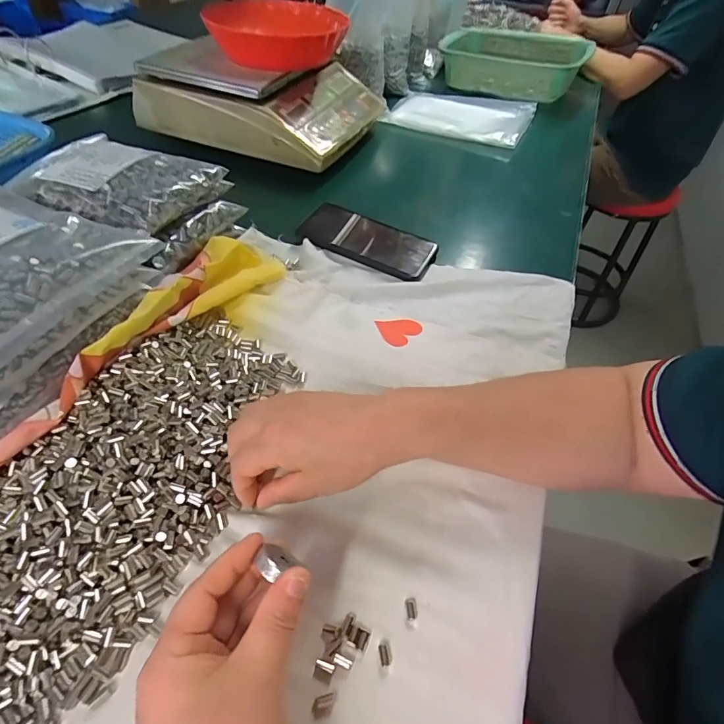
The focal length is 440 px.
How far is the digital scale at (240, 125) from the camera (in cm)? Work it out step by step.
Opposite edges: (136, 62), (375, 122)
Physical size ≈ 39.8 cm
Apparent size = √((375 − 136)² + (122 − 62)²) = 246 px
Distance from the camera = focal length × physical size ÷ apparent size = 440 × 39.8 ÷ 246 = 71.2 cm
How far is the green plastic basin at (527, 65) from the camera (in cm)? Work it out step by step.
Opposite edges: (438, 44), (589, 59)
Physical size ≈ 32.8 cm
Apparent size = √((589 − 438)² + (59 − 44)²) = 152 px
Distance from the camera = focal length × physical size ÷ apparent size = 440 × 32.8 ÷ 152 = 94.9 cm
